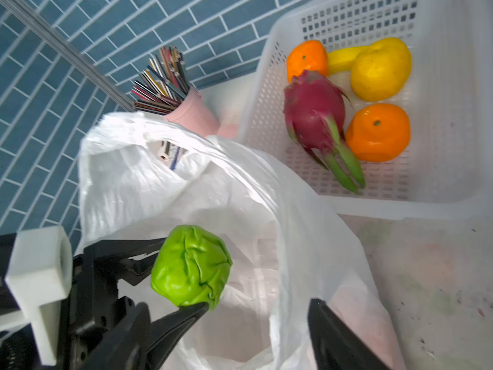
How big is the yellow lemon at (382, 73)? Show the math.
Real size ≈ 7.5 cm
Edge pixels: (370, 45), (392, 95)
Size in the image = √((392 − 370)² + (95 − 45)²) = 55 px
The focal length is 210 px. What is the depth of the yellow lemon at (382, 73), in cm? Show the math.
Depth = focal length × real size / size in the image = 210 × 7.5 / 55 = 28.6 cm
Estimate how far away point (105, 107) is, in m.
0.76
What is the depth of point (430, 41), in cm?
32.3
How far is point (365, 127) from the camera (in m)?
0.28
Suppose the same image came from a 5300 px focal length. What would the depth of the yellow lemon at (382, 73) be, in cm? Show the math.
Depth = focal length × real size / size in the image = 5300 × 7.5 / 55 = 722.7 cm
